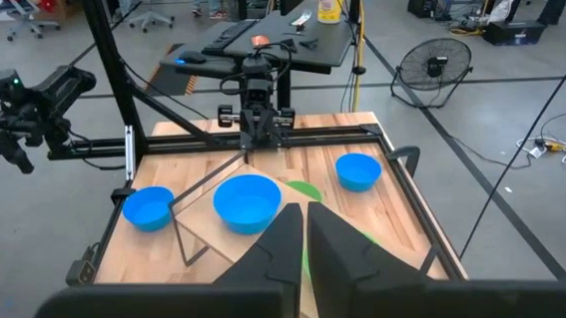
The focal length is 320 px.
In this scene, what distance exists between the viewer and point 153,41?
13.707ft

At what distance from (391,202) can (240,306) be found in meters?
0.836

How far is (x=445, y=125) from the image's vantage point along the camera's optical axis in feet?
8.749

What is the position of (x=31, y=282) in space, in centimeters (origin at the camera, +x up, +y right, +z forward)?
(-60.4, -122.5, 152.5)

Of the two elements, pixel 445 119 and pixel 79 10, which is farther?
pixel 79 10

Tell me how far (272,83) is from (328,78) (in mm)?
2774

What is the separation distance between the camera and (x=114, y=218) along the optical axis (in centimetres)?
77.8

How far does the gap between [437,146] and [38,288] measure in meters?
2.615

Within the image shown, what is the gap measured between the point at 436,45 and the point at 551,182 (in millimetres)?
1317

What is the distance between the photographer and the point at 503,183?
2116 millimetres

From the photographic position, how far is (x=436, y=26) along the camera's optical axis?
4.731 meters

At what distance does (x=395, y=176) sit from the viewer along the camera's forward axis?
0.892m

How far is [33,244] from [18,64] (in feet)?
9.733

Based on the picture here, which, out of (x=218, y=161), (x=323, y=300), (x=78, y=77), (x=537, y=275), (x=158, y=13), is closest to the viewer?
(x=323, y=300)

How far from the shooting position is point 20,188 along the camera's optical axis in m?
2.046

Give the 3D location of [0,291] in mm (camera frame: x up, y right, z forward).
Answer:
(-633, -1345, 1488)

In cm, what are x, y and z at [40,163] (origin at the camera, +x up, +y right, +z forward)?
(-3.6, -172.7, 223.7)

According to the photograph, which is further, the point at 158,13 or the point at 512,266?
the point at 158,13

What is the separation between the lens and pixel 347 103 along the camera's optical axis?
2.992 metres

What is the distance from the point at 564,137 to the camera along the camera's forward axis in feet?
8.148

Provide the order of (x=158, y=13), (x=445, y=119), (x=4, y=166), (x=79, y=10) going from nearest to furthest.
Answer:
(x=4, y=166) → (x=445, y=119) → (x=158, y=13) → (x=79, y=10)

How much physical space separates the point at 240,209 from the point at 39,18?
5.874 meters

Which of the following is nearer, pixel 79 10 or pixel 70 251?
pixel 70 251
